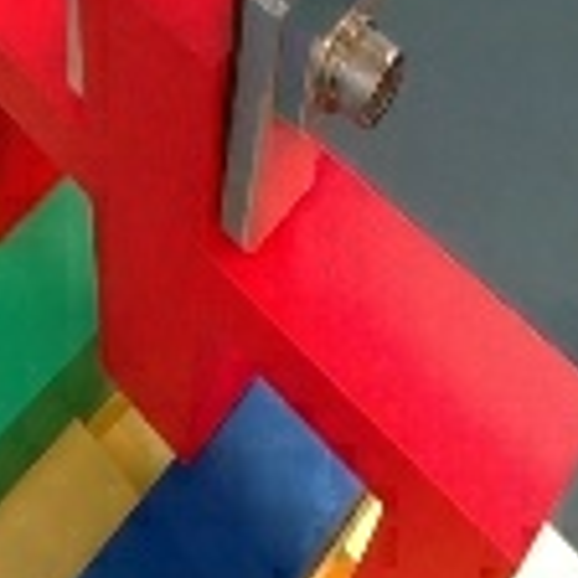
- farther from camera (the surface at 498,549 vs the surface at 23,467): the surface at 23,467
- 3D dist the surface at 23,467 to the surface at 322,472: 3.2 inches
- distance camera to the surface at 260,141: 4.8 inches
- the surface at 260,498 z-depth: 7.9 inches
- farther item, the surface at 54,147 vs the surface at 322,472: the surface at 322,472
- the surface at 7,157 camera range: 8.0 inches
